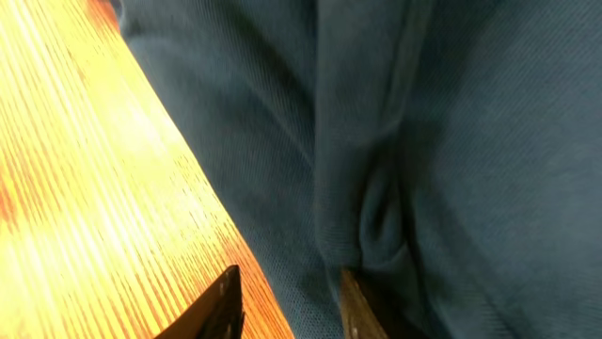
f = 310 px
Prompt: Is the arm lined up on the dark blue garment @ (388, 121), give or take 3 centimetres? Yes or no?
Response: No

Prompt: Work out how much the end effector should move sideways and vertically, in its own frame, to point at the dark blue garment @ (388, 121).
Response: 2.8 centimetres to the right / 4.5 centimetres up

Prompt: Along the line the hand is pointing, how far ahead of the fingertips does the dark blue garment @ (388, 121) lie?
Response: 2.0 centimetres

